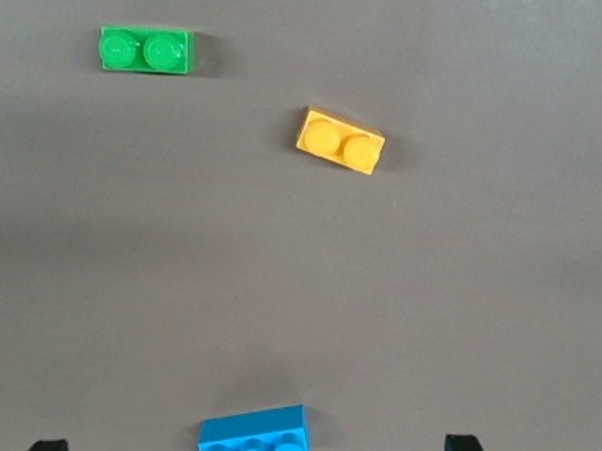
With left and right reversed by mistake, which of the block at (253, 440) or the green two-stud brick at (129, 48) would be picked as 'the one on the right'?
The green two-stud brick.
To help someone find the block at (253, 440), should I tell them to look left of the green two-stud brick at (129, 48) in the image?
No.
In a y-up frame laid over the photo, is the y component of the offset vector from the block at (253, 440) toward the green two-stud brick at (129, 48) negative or positive?
Positive.
